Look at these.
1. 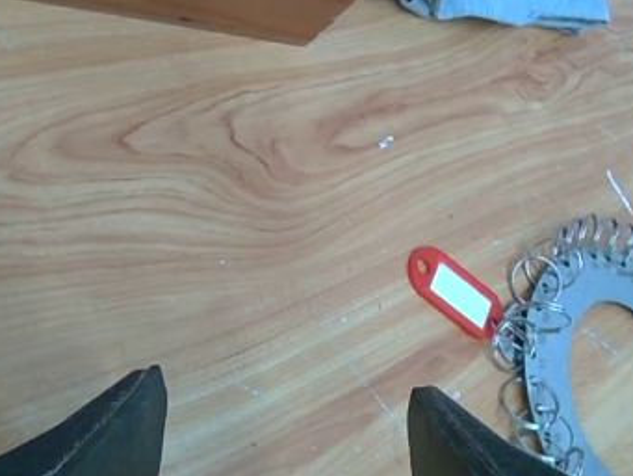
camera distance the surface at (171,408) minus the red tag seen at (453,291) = -81 mm
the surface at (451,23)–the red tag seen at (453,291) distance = 134 mm
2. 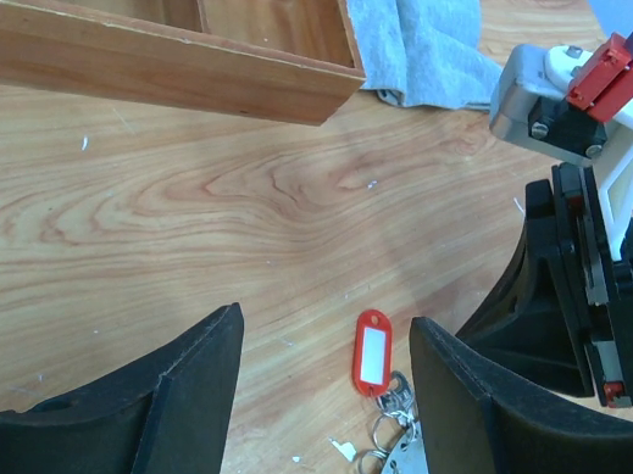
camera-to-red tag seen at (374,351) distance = 258 mm
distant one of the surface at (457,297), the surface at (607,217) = the surface at (457,297)
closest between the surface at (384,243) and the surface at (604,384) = the surface at (604,384)
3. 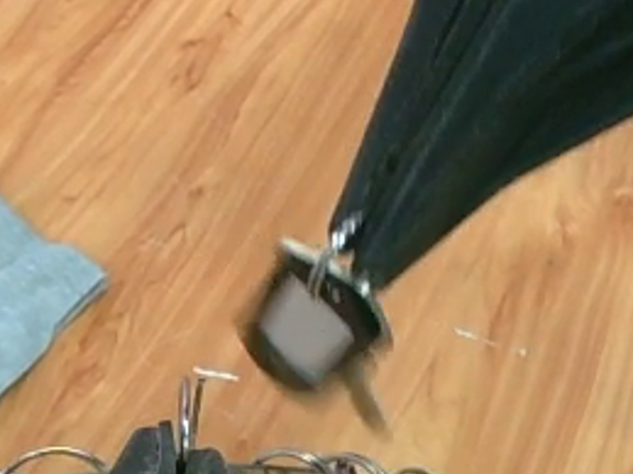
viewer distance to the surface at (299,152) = 640 mm
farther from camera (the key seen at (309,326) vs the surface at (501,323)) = the surface at (501,323)
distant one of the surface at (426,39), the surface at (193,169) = the surface at (193,169)
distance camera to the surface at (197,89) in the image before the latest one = 239 mm
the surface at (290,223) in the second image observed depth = 263 mm
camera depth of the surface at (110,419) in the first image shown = 111 mm
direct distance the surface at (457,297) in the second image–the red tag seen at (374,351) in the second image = 85 mm
